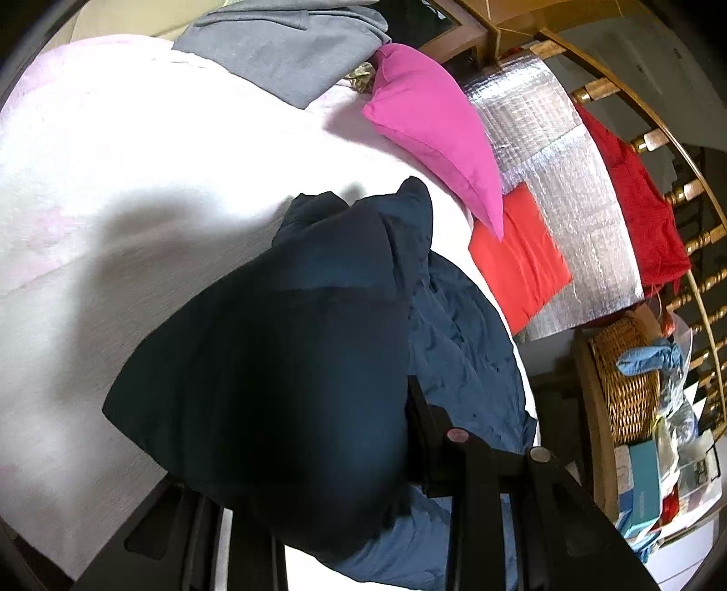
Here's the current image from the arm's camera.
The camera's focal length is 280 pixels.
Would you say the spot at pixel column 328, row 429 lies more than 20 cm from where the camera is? No
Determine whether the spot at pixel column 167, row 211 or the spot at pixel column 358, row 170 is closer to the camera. The closer one is the spot at pixel column 167, row 211.
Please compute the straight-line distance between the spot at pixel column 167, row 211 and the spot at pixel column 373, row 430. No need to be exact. It's about 19 cm.
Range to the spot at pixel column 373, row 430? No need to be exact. The spot at pixel column 373, row 430 sits about 7 cm away.
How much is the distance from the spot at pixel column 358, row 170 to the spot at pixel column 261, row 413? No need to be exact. Roughly 40 cm in a straight line.
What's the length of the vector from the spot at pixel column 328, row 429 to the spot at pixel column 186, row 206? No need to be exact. ~19 cm
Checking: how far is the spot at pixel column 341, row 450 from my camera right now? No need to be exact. Around 6 cm.
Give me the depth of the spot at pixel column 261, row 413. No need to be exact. It's roughly 6 cm from the lens.
